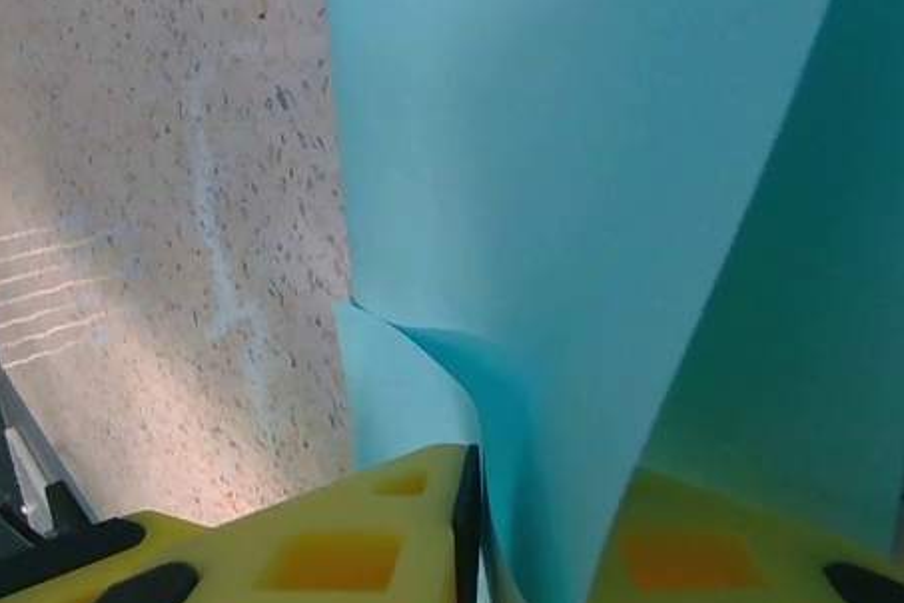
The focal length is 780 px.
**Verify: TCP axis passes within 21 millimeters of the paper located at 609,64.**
no

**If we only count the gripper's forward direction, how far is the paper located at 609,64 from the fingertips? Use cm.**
Approx. 1.6 centimeters.

